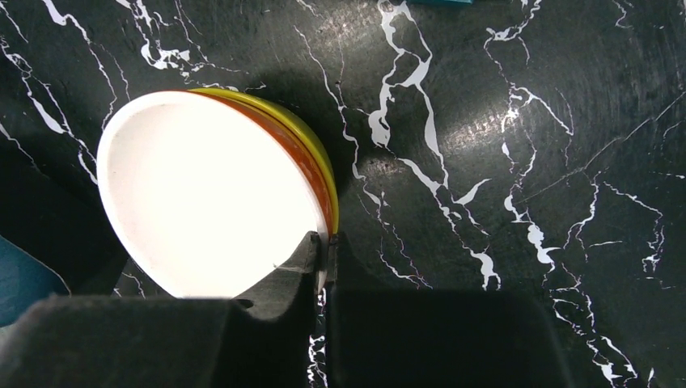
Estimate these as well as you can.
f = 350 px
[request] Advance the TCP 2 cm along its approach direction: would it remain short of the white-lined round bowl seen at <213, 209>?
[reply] no
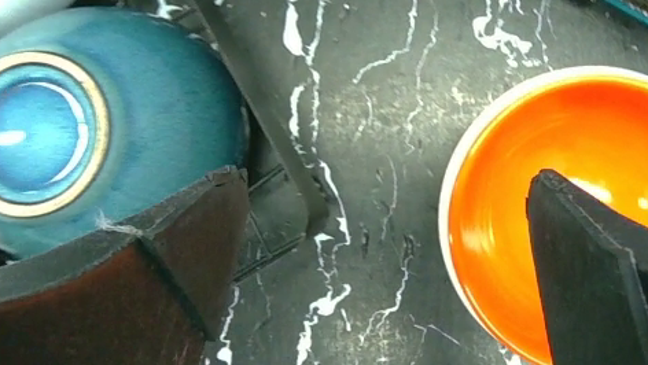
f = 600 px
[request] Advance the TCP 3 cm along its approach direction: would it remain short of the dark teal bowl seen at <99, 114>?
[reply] yes
